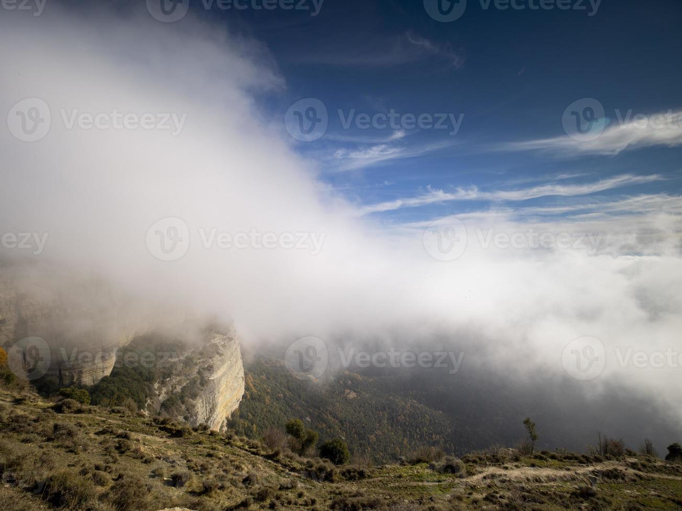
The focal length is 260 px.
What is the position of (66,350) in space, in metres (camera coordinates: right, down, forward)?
(-66.41, 23.07, 63.03)

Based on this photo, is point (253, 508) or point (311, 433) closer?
point (253, 508)

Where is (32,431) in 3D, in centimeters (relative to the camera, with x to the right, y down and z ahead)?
(-1727, 988, 1463)

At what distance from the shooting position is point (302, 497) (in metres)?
17.4

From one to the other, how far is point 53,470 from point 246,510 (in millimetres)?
8812

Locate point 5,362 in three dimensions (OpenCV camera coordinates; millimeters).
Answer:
(-67378, 21593, 52475)

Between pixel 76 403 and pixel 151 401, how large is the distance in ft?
190

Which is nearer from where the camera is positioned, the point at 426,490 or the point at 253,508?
the point at 253,508

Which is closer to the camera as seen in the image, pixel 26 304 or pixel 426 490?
pixel 426 490

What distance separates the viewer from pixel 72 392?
43.3m

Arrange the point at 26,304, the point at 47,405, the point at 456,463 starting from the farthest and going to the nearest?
the point at 26,304 > the point at 456,463 > the point at 47,405

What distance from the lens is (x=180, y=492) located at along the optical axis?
45.7 ft

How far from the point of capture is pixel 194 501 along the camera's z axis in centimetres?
1339

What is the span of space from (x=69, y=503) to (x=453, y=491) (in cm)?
2468

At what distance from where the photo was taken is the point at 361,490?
1985 cm

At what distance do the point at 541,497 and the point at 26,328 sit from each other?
106113mm

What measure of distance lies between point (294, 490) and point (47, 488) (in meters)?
14.0

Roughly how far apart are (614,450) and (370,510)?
172ft

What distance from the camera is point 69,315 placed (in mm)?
71867

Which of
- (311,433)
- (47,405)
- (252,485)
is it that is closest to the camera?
(252,485)

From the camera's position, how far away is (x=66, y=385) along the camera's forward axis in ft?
192

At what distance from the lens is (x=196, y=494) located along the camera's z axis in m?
14.3

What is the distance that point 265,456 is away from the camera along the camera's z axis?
2373 centimetres
